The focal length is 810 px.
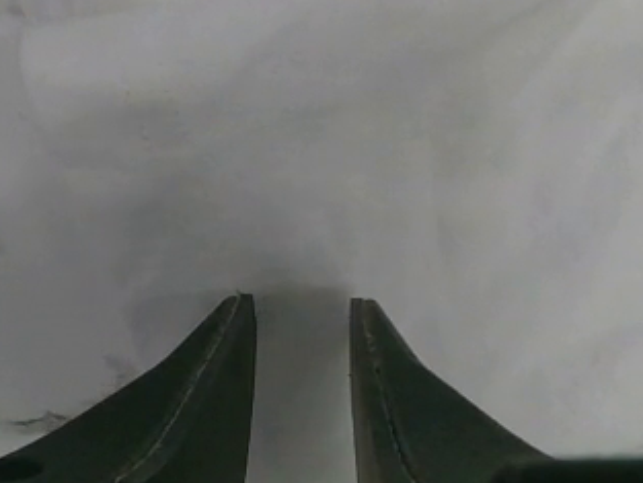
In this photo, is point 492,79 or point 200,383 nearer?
point 200,383

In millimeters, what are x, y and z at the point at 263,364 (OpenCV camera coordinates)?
(-12, 25, 168)

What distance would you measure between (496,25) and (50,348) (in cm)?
10.8

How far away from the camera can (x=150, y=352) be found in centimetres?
16.6

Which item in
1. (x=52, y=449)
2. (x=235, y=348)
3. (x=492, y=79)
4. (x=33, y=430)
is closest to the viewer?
(x=52, y=449)

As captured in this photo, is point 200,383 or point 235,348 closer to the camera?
point 200,383

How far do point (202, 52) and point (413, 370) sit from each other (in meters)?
0.07

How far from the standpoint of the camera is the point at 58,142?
5.83 inches

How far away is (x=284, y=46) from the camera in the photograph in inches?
5.61

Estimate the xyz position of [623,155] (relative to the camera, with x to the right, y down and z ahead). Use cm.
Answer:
(5.8, -1.7, 15.2)

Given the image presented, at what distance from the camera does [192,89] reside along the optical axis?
0.475 feet

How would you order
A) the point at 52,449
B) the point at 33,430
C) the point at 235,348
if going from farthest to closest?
the point at 33,430 → the point at 235,348 → the point at 52,449

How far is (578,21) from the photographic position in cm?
14.2

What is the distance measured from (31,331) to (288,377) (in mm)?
53

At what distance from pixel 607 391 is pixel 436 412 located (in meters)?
0.10

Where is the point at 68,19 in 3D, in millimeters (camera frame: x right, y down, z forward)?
(-44, -39, 139)

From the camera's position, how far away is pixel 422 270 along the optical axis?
160mm

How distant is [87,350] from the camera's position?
16.5cm

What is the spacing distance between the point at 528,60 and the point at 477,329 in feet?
0.18

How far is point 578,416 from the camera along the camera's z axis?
17.5 centimetres

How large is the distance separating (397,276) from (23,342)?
7.7 cm

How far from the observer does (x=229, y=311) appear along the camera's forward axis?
0.13 m
